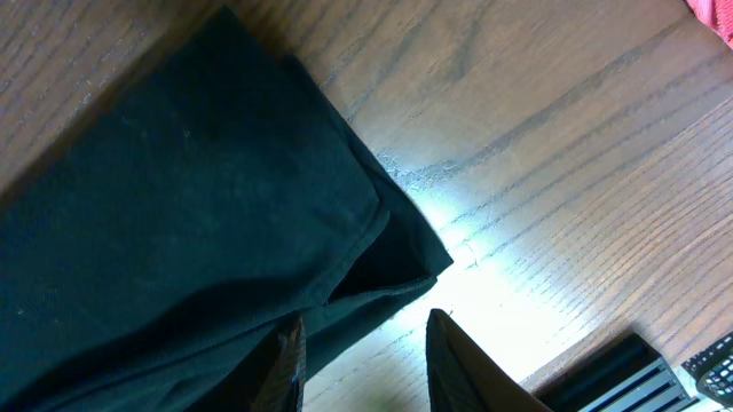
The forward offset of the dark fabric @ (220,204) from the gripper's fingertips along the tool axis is 7 centimetres.
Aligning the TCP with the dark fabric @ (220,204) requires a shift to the left.
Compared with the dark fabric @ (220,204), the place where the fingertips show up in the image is lower.
